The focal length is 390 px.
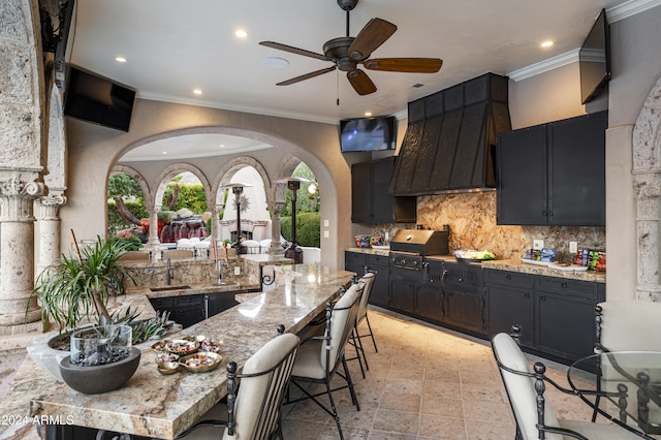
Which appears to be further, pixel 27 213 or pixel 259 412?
pixel 27 213

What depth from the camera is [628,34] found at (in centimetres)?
336

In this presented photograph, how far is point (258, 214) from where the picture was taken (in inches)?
632

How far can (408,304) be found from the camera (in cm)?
572

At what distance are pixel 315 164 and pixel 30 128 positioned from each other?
470cm

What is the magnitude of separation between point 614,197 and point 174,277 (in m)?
4.68

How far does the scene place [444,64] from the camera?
15.0 ft

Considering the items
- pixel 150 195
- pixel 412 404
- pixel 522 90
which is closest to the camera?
pixel 412 404

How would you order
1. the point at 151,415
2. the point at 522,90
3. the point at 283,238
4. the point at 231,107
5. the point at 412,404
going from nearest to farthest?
the point at 151,415, the point at 412,404, the point at 522,90, the point at 231,107, the point at 283,238

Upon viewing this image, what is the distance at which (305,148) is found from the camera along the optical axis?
6.73m

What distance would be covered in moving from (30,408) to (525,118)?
5231 millimetres

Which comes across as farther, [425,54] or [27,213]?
[425,54]

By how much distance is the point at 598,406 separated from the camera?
1.84 metres

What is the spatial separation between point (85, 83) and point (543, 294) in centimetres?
575

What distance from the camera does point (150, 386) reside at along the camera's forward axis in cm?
148

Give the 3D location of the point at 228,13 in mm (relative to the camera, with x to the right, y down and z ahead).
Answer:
(-885, -1792, 3383)

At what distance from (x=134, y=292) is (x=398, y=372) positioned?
296 centimetres

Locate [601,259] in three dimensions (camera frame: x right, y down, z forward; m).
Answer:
(2.62, 0.38, 3.75)

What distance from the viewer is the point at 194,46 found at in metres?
4.02

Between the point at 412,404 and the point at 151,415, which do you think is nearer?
the point at 151,415

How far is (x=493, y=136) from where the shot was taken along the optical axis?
480cm

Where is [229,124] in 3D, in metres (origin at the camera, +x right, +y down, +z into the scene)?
(-1.58, -1.50, 6.10)

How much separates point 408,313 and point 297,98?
357cm
